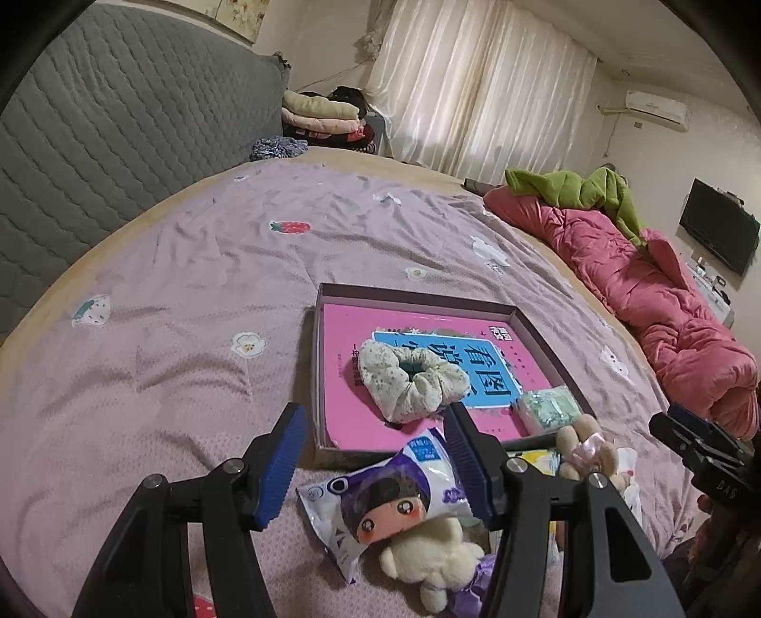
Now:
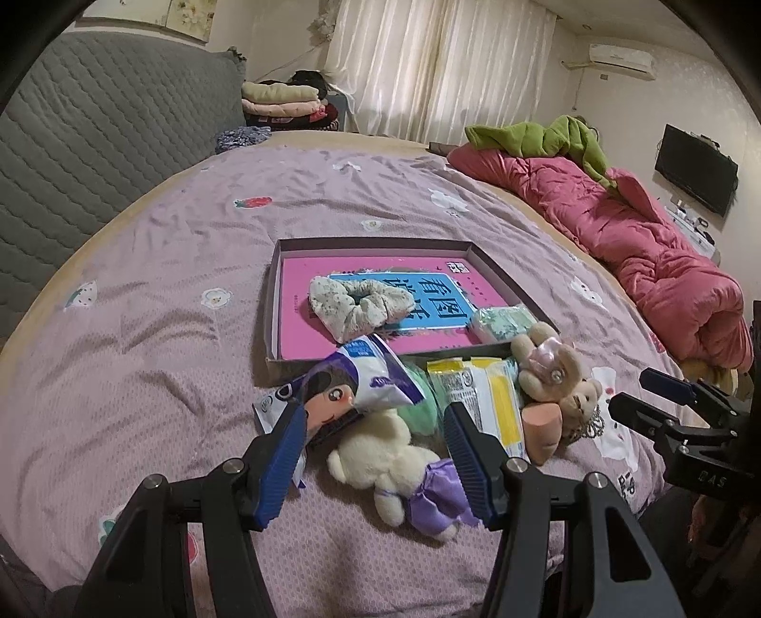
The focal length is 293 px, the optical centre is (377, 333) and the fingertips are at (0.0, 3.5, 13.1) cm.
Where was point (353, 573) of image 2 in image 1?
out of view
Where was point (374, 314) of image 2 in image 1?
[432, 399]
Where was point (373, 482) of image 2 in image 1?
[423, 578]
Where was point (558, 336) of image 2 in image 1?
[598, 427]
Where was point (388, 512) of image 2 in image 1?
[432, 602]
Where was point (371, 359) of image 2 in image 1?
[437, 463]
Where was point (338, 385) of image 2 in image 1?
[408, 497]
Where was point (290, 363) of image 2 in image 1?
[344, 453]
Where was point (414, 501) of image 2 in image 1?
[460, 594]
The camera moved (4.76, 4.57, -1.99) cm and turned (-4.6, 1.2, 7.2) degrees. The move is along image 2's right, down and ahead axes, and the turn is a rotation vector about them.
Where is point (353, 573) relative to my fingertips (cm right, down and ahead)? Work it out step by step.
Same point in image 1: out of view, so can't triangulate
Depth by eye ≈ 13.8 cm
Right of the camera ≈ -1.5 cm
Down from the camera ≈ 15.1 cm
Offset = (right, down, depth) - fingertips = (-1.5, 15.1, 13.8) - (0.0, 3.5, 13.1) = (-1.5, 11.6, 0.7) cm
Would the fingertips close on that exact spot? no
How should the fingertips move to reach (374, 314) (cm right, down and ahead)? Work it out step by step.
Same point in image 1: (432, 399)
Lens distortion: small
Corrected for the turn = (432, 399) rotated by (4.6, -1.2, -7.2) degrees = (431, 368)
Parallax in x = 431 - 374 = 57 px
Pixels from centre = 431 - 377 = 54 px
Depth = (focal length · move right - pixels from centre · move ahead) / parallax = (293 · 4.76 - 54 · (-1.99)) / 57 = (1394.68 - (-107.46)) / 57 = 1502.14 / 57 = 26.4 cm
Right of the camera = (x - centre x) · depth / focal length = (374 - 377) · 26.4 / 293 = -0.3 cm
Down from the camera = (y - centre y) · depth / focal length = (314 - 333) · 26.4 / 293 = -1.7 cm
Offset = (right, down, depth) - fingertips = (-0.3, -1.7, 26.4) - (0.0, 3.5, 13.1) = (-0.3, -5.2, 13.3) cm
Would the fingertips close on that exact spot? no
